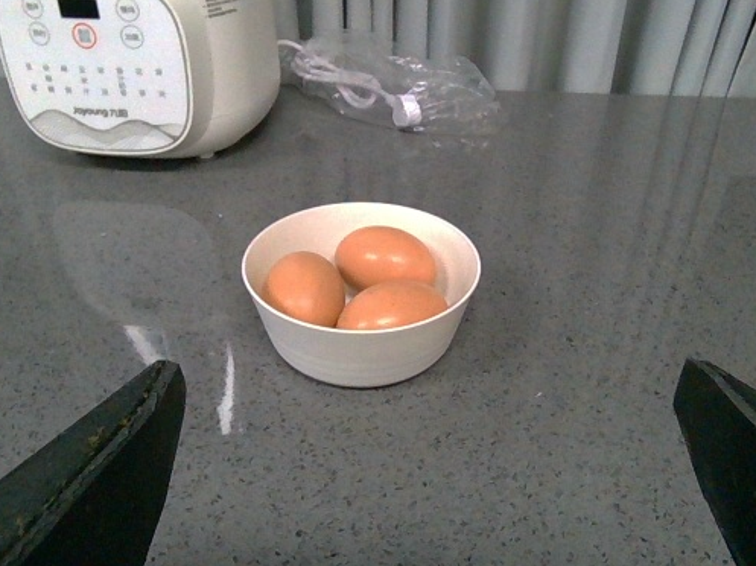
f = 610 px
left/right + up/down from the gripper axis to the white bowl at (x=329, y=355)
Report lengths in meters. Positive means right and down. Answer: -0.026, 0.107
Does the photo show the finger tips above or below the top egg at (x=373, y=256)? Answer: below
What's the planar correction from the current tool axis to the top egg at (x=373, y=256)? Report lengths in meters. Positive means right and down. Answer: -0.007, 0.099
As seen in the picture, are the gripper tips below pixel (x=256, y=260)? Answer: yes
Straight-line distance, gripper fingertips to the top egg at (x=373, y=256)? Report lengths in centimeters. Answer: 22.3
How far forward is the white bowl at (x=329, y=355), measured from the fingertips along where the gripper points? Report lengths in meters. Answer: 0.130
